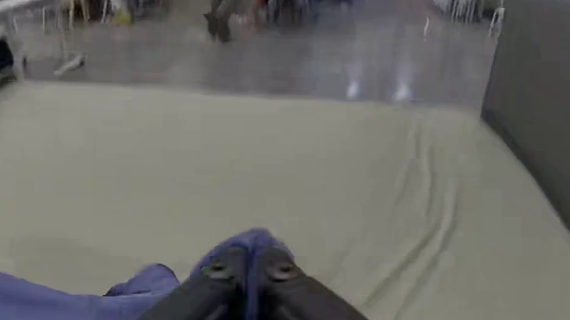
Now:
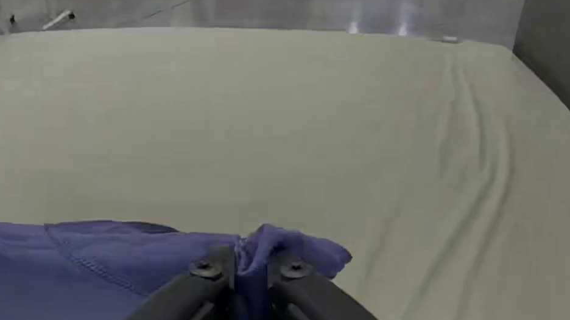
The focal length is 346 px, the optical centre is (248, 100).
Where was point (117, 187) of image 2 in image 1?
[126, 221]
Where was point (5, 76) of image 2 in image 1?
[28, 121]
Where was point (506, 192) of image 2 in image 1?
[446, 239]
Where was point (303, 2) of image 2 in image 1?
[302, 61]
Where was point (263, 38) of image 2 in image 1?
[255, 103]
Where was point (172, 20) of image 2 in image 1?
[179, 75]
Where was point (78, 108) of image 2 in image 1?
[94, 156]
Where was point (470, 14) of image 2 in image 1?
[462, 72]
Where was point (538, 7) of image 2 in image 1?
[502, 74]
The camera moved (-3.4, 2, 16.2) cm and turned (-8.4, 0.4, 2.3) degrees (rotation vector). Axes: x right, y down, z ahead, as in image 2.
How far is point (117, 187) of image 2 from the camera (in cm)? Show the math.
Match in image 1: (126, 221)
Lens distortion: too large to triangulate
Estimated depth ≈ 54.7 cm
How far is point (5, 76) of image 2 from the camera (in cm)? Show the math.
Match in image 1: (28, 121)
Lens distortion: too large to triangulate
Estimated depth ≈ 89.0 cm
